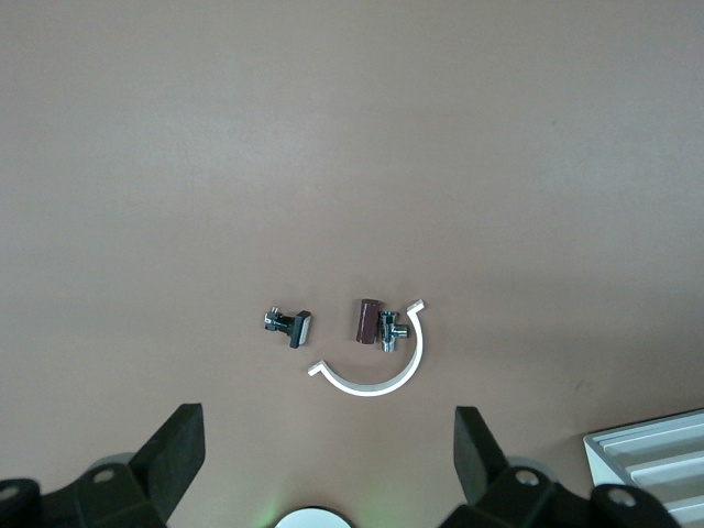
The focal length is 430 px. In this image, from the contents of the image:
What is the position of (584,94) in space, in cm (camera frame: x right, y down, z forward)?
(30.9, -23.6, 57.1)

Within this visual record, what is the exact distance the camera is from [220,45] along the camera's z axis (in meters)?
0.585

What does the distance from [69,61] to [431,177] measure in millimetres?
538

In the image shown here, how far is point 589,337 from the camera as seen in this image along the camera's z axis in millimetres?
622

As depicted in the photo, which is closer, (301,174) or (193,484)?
(301,174)

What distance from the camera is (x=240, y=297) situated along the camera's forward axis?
2.101 ft

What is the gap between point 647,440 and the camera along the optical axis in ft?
2.022

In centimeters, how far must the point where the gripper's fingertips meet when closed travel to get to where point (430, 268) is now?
47.4

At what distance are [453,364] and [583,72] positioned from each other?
0.443 m

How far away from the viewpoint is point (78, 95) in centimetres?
60.5

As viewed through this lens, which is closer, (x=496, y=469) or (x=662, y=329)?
(x=496, y=469)

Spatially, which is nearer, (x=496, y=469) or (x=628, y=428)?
(x=496, y=469)

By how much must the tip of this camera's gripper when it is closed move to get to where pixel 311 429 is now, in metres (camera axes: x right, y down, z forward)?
(-0.058, 0.190, 0.503)

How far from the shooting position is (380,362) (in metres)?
0.644

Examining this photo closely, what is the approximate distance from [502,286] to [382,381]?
227mm

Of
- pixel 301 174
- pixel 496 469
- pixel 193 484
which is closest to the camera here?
pixel 496 469

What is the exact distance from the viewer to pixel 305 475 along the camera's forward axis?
680mm

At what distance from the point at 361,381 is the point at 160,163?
1.437 ft

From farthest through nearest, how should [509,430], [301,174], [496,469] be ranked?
[509,430], [301,174], [496,469]

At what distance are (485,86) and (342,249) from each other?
0.974 ft

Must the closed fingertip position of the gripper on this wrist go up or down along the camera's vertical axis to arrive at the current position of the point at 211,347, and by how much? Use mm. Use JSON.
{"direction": "down", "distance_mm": 58}

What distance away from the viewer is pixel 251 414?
669 mm

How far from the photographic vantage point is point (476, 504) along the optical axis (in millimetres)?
94

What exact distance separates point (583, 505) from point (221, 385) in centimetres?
63.3

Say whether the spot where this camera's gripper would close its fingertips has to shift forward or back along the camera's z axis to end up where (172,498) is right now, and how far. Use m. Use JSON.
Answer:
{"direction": "back", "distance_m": 0.037}

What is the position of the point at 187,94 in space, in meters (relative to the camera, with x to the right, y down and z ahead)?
(-0.237, -0.247, 0.598)

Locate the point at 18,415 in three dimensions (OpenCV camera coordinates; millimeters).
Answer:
(-550, 239, 689)
